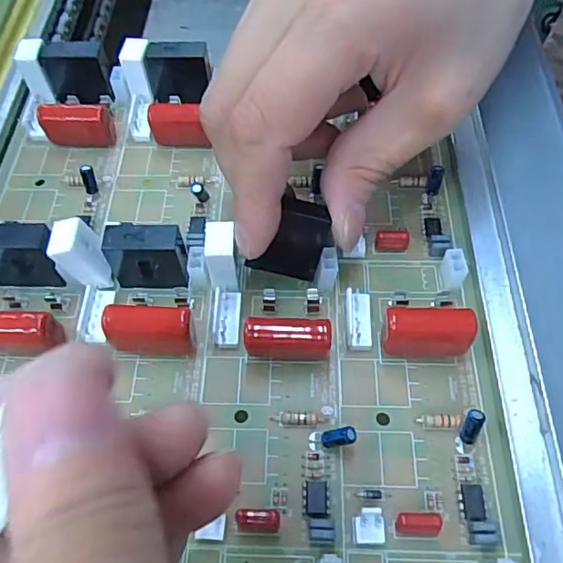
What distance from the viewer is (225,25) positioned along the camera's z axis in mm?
448

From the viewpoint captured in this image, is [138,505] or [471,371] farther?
[471,371]

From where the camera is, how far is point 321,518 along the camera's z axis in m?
0.149

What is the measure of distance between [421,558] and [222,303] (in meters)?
0.098

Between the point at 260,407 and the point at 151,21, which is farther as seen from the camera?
the point at 151,21

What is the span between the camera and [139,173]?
0.735 ft

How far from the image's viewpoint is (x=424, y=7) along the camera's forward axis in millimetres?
138

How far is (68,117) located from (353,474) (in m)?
0.174

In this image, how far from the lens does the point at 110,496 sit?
8.0 cm

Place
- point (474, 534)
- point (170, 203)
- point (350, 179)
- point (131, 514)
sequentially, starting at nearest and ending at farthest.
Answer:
point (131, 514), point (474, 534), point (350, 179), point (170, 203)

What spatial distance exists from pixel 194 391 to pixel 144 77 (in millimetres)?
136

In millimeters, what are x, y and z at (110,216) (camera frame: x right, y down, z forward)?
(-67, -26, 213)

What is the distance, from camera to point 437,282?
193mm

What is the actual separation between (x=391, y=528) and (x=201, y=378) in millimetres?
73

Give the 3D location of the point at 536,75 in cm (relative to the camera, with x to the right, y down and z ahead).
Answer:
(9.7, -7.8, 20.8)

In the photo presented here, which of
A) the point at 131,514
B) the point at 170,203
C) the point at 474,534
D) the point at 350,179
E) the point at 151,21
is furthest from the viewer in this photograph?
the point at 151,21

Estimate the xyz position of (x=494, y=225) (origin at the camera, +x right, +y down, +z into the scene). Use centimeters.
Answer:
(7.7, -2.0, 19.8)

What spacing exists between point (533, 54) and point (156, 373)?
0.180 m

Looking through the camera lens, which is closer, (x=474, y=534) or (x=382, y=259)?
(x=474, y=534)

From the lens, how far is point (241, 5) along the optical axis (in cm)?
46.0

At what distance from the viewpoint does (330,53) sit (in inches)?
5.30

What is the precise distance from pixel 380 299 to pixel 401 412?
4.1 centimetres

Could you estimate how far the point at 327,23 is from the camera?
0.133m
